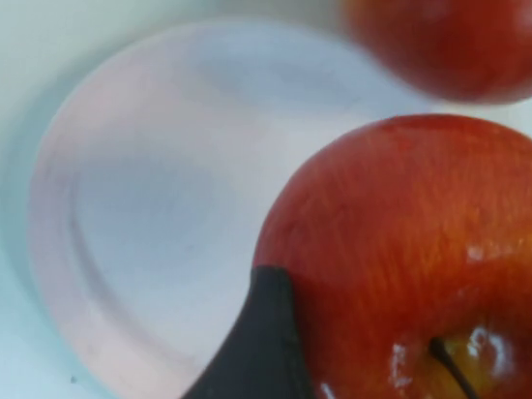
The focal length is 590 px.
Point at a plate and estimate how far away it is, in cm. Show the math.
Pixel: (168, 157)
Edges: (54, 320), (329, 34)
Size in pixels = sqrt((329 - 54)^2 + (320 - 34)^2) = 397 px
Physical size ≈ 16.8 cm
Distance from the camera = focal length * physical size / size in pixels = 590 * 16.8 / 397 = 25.0 cm
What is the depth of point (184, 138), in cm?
24.6
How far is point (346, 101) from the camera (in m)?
0.231
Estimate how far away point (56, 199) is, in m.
0.251
